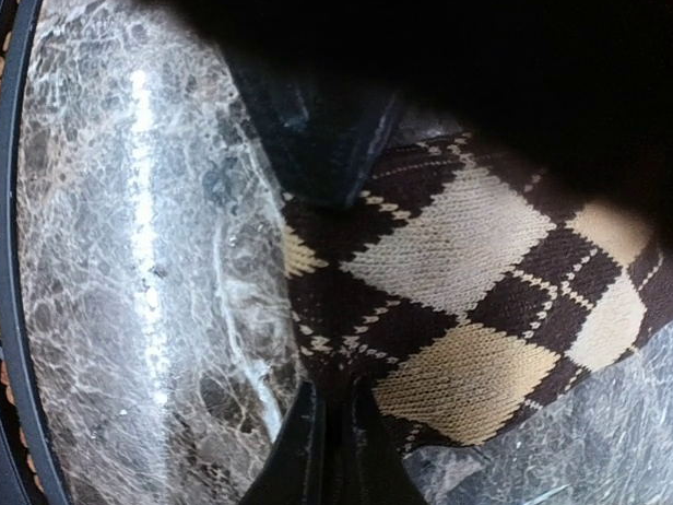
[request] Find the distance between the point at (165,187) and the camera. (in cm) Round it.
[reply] around 9 centimeters
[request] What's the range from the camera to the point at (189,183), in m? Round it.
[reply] around 0.09 meters
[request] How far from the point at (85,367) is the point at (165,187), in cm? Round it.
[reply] around 5 centimeters
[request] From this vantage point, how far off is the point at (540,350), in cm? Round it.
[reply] around 9 centimeters
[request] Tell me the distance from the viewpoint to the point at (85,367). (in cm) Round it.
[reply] around 8 centimeters
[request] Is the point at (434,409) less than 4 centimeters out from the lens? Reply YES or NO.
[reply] NO
